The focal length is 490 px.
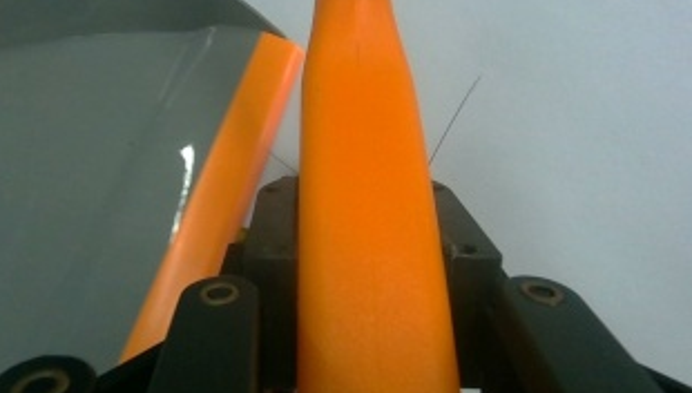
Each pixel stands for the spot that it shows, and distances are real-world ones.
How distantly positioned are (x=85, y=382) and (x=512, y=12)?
194 mm

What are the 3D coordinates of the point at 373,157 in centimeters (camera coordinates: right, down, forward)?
(0.5, -0.7, 8.5)

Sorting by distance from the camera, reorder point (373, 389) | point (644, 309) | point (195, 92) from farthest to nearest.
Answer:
point (195, 92) → point (644, 309) → point (373, 389)

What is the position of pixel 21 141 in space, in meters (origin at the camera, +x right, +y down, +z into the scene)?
(-0.110, -0.019, 0.155)

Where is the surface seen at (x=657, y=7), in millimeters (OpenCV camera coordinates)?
(124, -75, 202)

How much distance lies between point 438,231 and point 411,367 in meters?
0.026

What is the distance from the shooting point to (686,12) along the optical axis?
7.94 inches

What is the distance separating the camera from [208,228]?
0.461 feet

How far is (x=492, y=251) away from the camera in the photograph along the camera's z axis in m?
0.081

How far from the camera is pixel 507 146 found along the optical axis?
0.168 m

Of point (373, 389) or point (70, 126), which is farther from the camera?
point (70, 126)

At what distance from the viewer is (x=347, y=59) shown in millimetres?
95

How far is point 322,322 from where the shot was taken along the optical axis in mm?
71

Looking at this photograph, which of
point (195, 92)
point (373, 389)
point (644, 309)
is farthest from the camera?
point (195, 92)

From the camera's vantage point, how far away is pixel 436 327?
71mm

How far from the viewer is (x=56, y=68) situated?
16.9cm

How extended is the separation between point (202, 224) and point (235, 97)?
47 mm

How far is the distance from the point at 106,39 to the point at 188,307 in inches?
5.91

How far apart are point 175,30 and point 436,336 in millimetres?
159

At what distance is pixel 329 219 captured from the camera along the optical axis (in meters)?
0.079

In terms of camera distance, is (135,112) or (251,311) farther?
(135,112)

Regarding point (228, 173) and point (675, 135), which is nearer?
point (228, 173)

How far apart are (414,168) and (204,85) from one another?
0.364 feet
